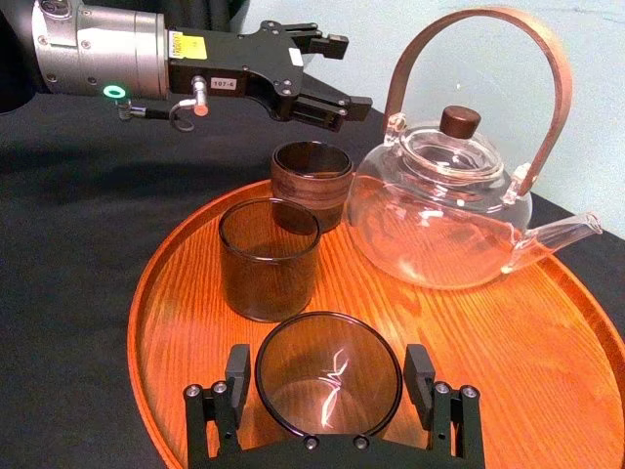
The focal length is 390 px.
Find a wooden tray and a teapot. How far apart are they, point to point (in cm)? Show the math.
Wooden tray: at (528, 337), depth ≈ 27.4 cm
Teapot: at (437, 214), depth ≈ 27.2 cm
Offset in the image plane ≈ 11.1 cm
Depth offset = 27.4 - 27.2 = 0.2 cm
Distance = sqrt(offset in the image plane^2 + depth offset^2) = sqrt(11.1^2 + 0.2^2) = 11.1 cm
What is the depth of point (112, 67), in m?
0.263
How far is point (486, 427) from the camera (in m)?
0.219
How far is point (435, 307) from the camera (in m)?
0.289
